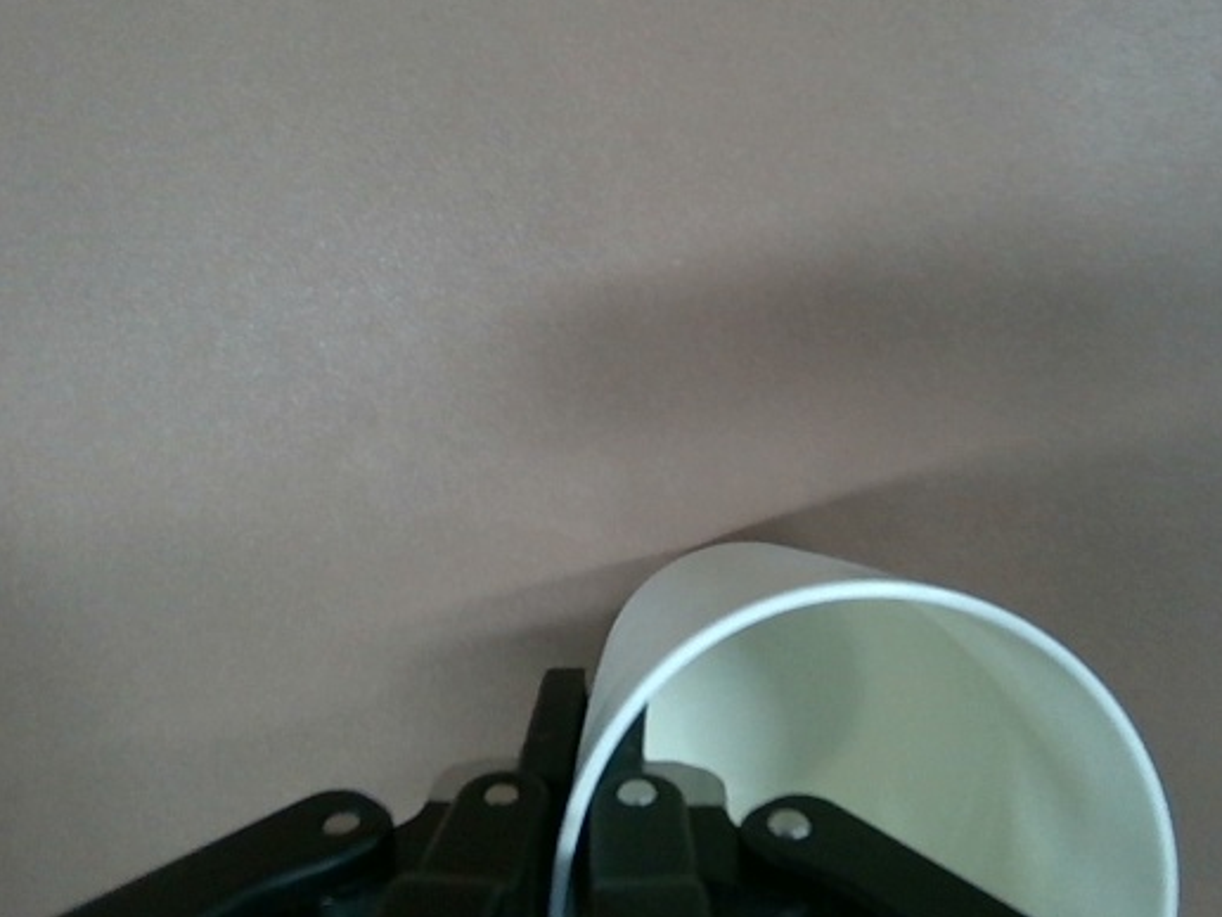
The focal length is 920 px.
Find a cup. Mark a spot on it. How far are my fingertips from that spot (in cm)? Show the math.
Where the fingertips would meet: at (591, 757), depth ≈ 16.4 cm
Cup: at (787, 671), depth ≈ 19.2 cm
Ahead = object depth - fingertip depth = 19.2 - 16.4 = 2.8 cm
Right of the fingertips ≈ 3.9 cm
Down from the fingertips ≈ -0.8 cm
Distance = √(ahead² + right² + down²) = √(2.8² + 3.9² + (-0.8)²) = 4.9 cm
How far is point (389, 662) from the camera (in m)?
0.196
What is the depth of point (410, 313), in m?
0.189
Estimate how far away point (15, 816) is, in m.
0.200
